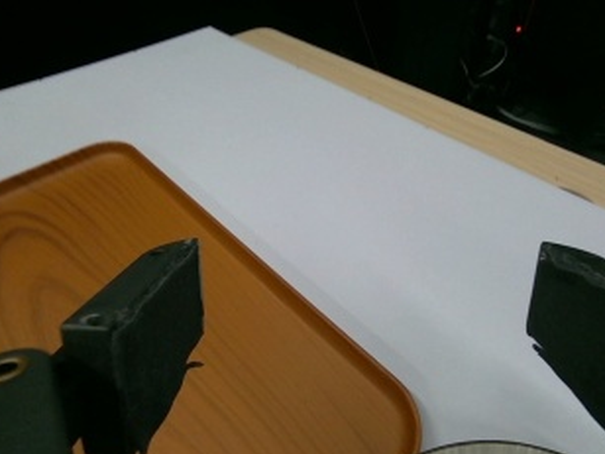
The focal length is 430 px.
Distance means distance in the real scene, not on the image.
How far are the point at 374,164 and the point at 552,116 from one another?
1404 millimetres

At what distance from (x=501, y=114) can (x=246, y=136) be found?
143.3 cm

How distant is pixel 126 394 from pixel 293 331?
0.204 metres

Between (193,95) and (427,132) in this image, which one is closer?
(427,132)

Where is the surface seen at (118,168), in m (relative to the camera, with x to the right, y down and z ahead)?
(-0.167, -0.054, 0.398)

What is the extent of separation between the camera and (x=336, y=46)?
4.733 ft

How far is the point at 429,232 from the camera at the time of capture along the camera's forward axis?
321mm

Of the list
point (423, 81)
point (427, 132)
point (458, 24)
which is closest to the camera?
point (427, 132)

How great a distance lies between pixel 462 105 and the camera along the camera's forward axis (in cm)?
157.8

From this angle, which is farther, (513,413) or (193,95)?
(193,95)

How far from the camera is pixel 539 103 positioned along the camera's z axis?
4.965 feet

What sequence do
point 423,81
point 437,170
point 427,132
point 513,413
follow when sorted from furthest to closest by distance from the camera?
point 423,81 → point 427,132 → point 437,170 → point 513,413

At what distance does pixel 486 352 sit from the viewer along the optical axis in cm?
24.8

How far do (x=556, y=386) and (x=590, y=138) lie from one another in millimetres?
1466

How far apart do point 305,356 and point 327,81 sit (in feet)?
1.175

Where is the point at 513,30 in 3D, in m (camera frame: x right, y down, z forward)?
(0.775, -0.722, 1.526)

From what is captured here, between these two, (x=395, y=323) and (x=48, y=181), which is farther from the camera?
(x=48, y=181)

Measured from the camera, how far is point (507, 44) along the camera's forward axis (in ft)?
5.005

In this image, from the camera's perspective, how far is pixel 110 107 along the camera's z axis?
48.9cm

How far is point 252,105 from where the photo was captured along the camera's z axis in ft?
1.563

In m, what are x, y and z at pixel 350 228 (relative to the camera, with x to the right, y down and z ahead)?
(0.037, 0.002, 0.329)

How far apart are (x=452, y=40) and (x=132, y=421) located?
1552mm

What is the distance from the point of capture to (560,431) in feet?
0.699
